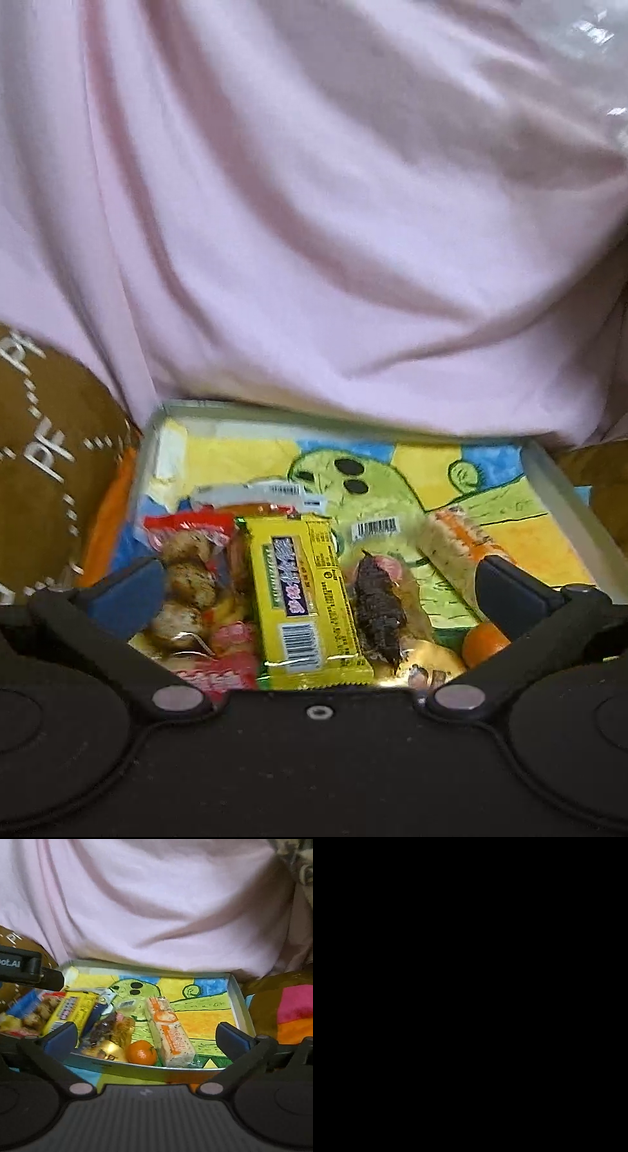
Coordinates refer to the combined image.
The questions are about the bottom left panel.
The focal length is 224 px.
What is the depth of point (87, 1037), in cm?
27.3
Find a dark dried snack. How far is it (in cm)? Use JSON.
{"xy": [109, 1029], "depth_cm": 29.0}
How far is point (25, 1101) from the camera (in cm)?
4.5
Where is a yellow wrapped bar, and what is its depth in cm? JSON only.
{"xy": [71, 1011], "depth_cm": 29.8}
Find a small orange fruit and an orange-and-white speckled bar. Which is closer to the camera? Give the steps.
Small orange fruit: at (142, 1052), depth: about 24.4 cm
Orange-and-white speckled bar: at (170, 1032), depth: about 27.2 cm
Depths: 24.4 < 27.2
Closer: small orange fruit
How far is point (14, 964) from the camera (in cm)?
12.2
